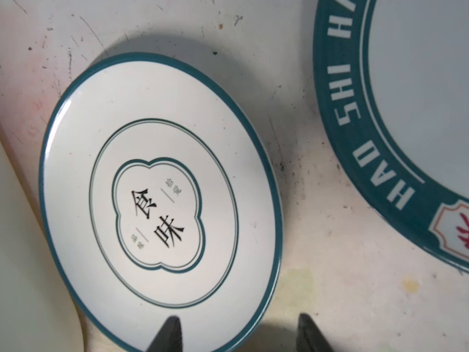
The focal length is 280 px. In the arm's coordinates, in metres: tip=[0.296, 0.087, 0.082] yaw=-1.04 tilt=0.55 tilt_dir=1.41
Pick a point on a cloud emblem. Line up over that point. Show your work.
Cloud emblem: at (160, 212)
Where the gripper would land: (276, 260)
Gap right in the picture ≈ -0.079 m
Gap up in the picture ≈ 0.013 m
Picture right, in the arm's axes = (cos(yaw), sin(yaw)) = (cos(-1.04), sin(-1.04)) = (0.506, -0.862)
Picture up, in the arm's axes = (-sin(yaw), cos(yaw)) = (0.862, 0.506)
Move = gap right × picture right + gap up × picture up = -0.079 × (0.506, -0.862) + 0.013 × (0.862, 0.506) = (-0.029, 0.075) m
New position = tip + move = (0.296, 0.087) + (-0.029, 0.075) = (0.267, 0.162) m
Length of the move = √((-0.029)² + 0.075²) = 0.080 m
Lined up to begin with (within 0.02 m)? 0.080 ≥ 0.02, so no
